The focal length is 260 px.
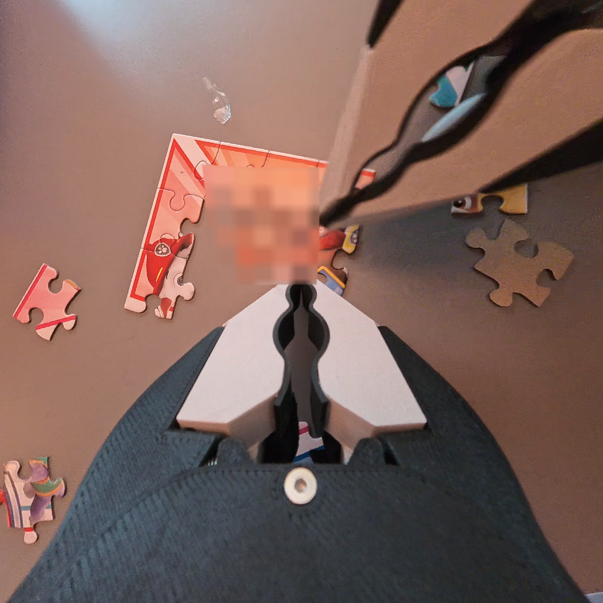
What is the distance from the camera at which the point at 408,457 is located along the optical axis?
0.057 m

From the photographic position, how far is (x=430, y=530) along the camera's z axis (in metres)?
0.043

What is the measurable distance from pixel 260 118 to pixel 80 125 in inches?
4.96

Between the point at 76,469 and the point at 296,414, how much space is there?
14.5cm

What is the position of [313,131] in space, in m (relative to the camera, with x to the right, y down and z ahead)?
(0.008, -0.104, 0.162)

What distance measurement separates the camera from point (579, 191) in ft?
0.463

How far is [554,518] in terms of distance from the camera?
13.1 cm

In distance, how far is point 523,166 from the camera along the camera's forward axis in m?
0.081

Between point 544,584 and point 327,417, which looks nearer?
point 544,584

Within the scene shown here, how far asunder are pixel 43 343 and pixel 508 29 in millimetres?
264

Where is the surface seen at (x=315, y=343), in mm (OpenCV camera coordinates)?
(6, 18, 109)

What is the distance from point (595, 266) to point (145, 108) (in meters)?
0.284

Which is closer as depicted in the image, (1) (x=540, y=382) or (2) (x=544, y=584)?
(2) (x=544, y=584)

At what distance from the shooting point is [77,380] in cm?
16.8

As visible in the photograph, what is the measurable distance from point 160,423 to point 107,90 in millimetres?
230

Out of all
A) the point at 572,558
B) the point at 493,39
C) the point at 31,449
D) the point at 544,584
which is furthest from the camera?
the point at 31,449

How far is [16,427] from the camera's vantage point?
0.560 ft

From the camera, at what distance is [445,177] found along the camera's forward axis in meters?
0.091

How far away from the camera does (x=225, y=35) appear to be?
0.173m

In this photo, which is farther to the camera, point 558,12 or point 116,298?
point 116,298

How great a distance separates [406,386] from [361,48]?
7.84 inches

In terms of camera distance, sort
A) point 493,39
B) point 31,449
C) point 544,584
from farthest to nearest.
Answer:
point 31,449 → point 493,39 → point 544,584

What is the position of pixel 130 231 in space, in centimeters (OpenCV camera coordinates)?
(-11.1, -4.5, 17.2)
